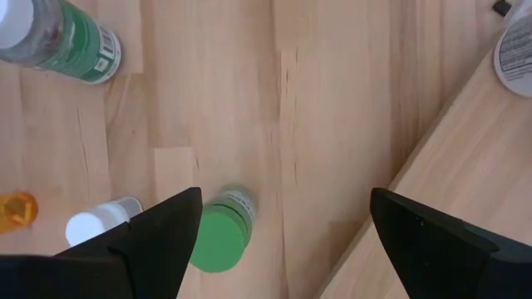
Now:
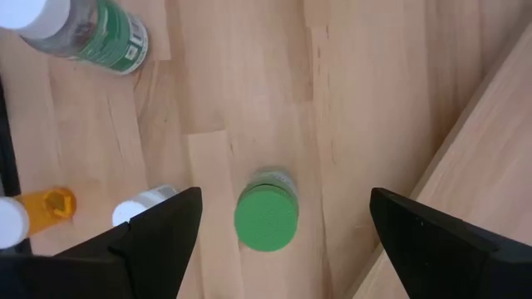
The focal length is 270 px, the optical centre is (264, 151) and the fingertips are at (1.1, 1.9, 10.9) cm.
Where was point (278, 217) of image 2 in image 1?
[226, 240]
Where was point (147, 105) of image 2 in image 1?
[116, 116]
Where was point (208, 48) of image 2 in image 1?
[180, 65]
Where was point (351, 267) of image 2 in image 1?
[308, 291]
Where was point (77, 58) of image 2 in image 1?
[41, 69]
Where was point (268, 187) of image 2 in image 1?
[222, 208]
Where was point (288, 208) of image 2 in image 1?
[237, 232]
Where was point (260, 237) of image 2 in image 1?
[208, 258]
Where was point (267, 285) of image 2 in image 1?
out of view
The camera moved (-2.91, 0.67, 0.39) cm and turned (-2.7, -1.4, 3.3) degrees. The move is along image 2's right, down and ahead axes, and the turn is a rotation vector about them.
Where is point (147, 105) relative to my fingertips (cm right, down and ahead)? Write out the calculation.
In image 1: (116, 116)
Lens distortion: small
With the camera's turn undone = (116, 116) rotated by (2.7, 1.4, -3.3) degrees = (121, 112)
Parallax in x = 121 - 147 = -26 px
Pixels from centre = 121 - 264 = -143 px
Depth = (focal length · move right - pixels from centre · move ahead) / parallax = (270 · (-2.91) - (-143) · 0.39) / (-26) = (-785.7 - (-55.77)) / (-26) = -729.93 / (-26) = 28.1 cm
Right of the camera = (x - centre x) · depth / focal length = (147 - 264) · 28.1 / 270 = -12.2 cm
Down from the camera = (y - centre y) · depth / focal length = (105 - 151) · 28.1 / 270 = -4.8 cm
From the fingertips = (right, down, depth) - fingertips = (-12.2, -4.8, 28.1) - (1.1, 1.9, 10.9) = (-13.3, -6.7, 17.2) cm
Between the fingers? no
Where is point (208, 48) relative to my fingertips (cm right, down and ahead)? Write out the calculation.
In image 1: (180, 65)
Lens distortion: small
With the camera's turn undone = (180, 65) rotated by (2.7, 1.4, -3.3) degrees = (181, 56)
Parallax in x = 181 - 208 = -27 px
Pixels from centre = 181 - 264 = -83 px
Depth = (focal length · move right - pixels from centre · move ahead) / parallax = (270 · (-2.91) - (-83) · 0.39) / (-27) = (-785.7 - (-32.37)) / (-27) = -753.33 / (-27) = 27.9 cm
Right of the camera = (x - centre x) · depth / focal length = (208 - 264) · 27.9 / 270 = -5.8 cm
Down from the camera = (y - centre y) · depth / focal length = (48 - 151) · 27.9 / 270 = -10.6 cm
From the fingertips = (right, down, depth) - fingertips = (-5.8, -10.6, 27.9) - (1.1, 1.9, 10.9) = (-6.9, -12.5, 17.0) cm
Between the fingers? no
